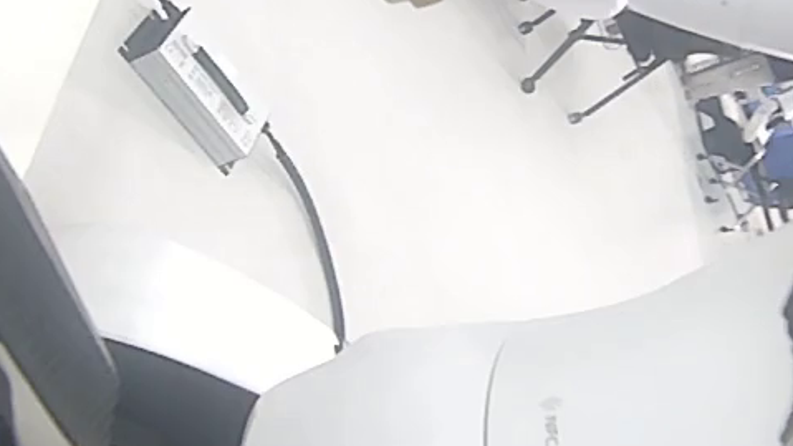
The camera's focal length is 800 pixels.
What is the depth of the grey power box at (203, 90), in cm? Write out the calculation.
Actual size: about 27.6 cm
Edges: (141, 21), (252, 146)
Size in the image = sqrt((252 - 141)^2 + (146 - 21)^2) = 167 px
Depth = focal length * actual size / size in the image = 800 * 27.6 / 167 = 132.2 cm
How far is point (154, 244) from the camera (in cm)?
81.5
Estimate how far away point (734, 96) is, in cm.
507.2
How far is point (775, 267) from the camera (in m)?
0.41
